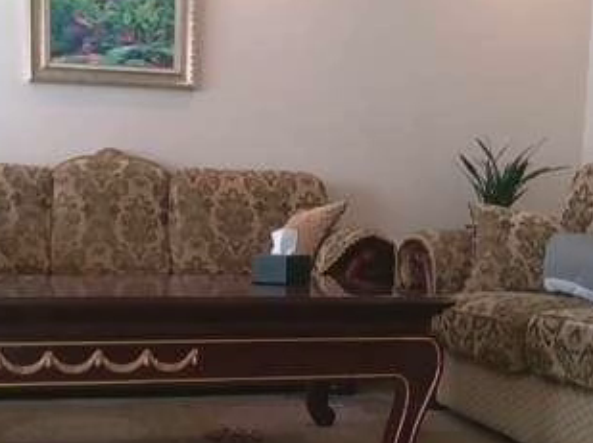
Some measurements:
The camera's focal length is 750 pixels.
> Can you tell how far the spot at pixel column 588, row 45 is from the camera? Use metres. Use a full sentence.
The depth of the spot at pixel column 588, row 45 is 4.369 metres.
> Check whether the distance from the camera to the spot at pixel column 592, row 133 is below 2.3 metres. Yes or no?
no
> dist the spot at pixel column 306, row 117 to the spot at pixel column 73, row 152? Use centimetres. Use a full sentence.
The actual distance between the spot at pixel column 306, row 117 and the spot at pixel column 73, row 152 is close to 117.5 centimetres.
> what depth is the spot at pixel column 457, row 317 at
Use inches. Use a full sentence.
The spot at pixel column 457, row 317 lies at roughly 97.8 inches from the camera.
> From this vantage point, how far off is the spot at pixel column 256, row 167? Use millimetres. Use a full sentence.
The z-distance from the camera to the spot at pixel column 256, row 167 is 3866 millimetres.
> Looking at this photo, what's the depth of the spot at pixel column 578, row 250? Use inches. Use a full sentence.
The distance between the lens and the spot at pixel column 578, row 250 is 98.1 inches.
